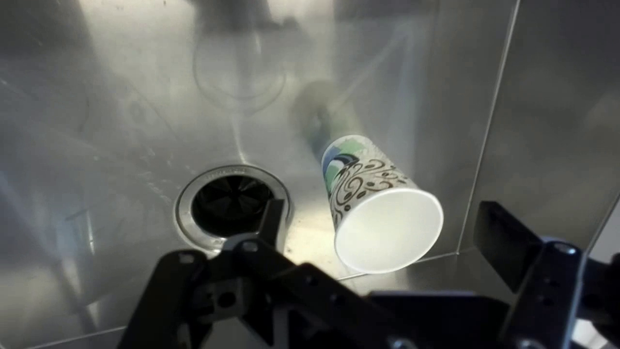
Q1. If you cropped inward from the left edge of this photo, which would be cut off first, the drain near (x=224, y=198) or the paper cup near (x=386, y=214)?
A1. The drain.

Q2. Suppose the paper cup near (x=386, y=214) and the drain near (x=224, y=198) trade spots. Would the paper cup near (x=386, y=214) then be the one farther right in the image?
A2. No.

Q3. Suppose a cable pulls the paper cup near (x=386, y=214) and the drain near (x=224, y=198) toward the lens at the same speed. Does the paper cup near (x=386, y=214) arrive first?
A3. Yes.

